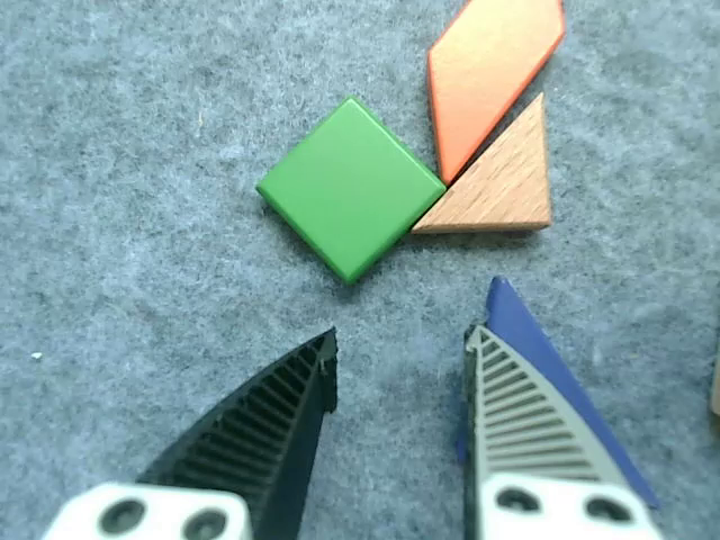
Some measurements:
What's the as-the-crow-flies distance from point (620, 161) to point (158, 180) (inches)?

Just about 4.9 inches.

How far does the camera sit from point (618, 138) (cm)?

13.6 centimetres.

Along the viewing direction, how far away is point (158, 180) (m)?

I'd say 0.139 metres.

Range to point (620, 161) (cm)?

It's about 13.6 centimetres away.

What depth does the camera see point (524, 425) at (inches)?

Estimated at 3.4 inches.

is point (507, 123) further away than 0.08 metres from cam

Yes

